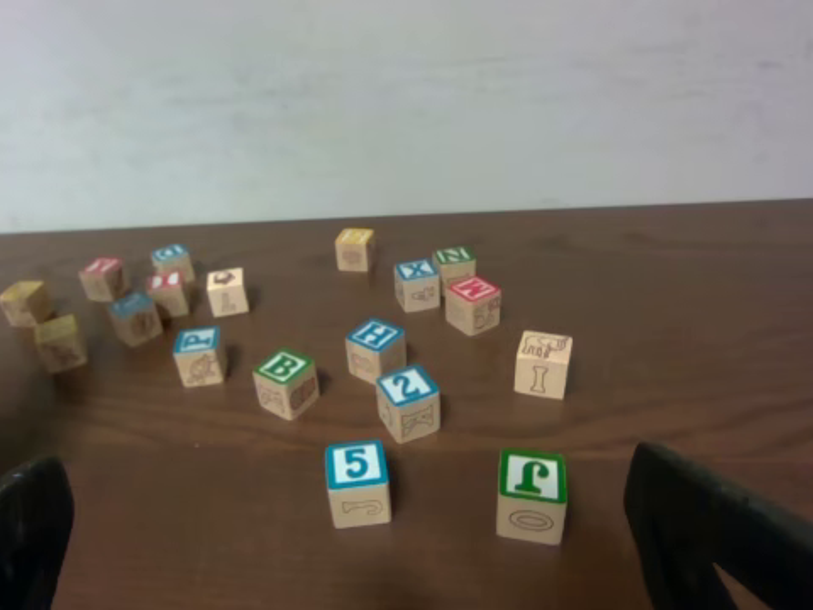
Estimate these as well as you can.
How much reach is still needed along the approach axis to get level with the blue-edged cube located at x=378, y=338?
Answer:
9.8 in
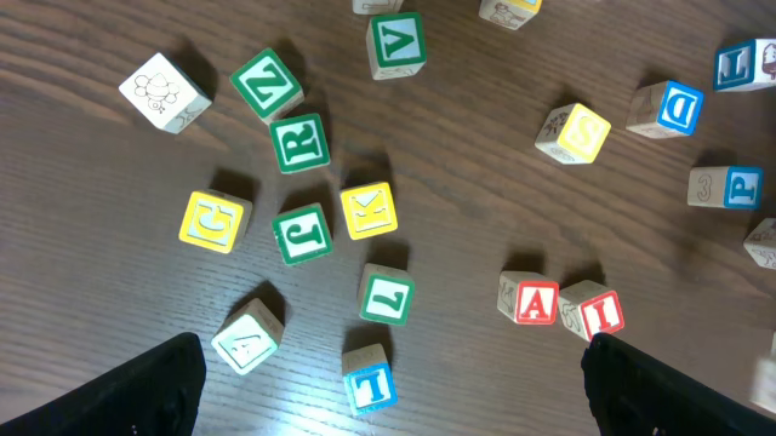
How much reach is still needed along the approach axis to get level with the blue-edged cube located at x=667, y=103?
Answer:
7.9 in
